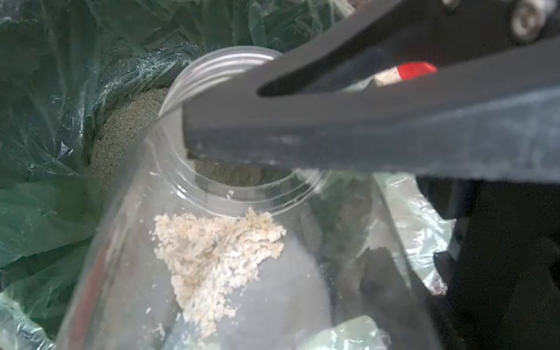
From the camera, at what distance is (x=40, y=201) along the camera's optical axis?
0.200 m

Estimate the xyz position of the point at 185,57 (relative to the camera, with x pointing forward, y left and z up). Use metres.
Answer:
(0.304, 0.080, 0.092)

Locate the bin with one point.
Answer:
[8,137]

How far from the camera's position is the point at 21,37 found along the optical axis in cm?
16.1

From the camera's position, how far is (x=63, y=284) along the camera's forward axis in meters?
0.179

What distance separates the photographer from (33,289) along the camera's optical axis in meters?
0.157

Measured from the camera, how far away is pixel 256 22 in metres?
0.214

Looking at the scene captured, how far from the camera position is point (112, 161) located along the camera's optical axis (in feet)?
1.150

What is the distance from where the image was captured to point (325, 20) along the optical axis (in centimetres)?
18.9

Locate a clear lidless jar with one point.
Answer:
(114, 338)

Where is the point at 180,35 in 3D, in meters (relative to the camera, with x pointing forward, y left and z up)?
(0.263, 0.073, 0.094)

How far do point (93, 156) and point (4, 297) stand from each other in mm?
227

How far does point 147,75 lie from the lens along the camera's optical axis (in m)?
0.328
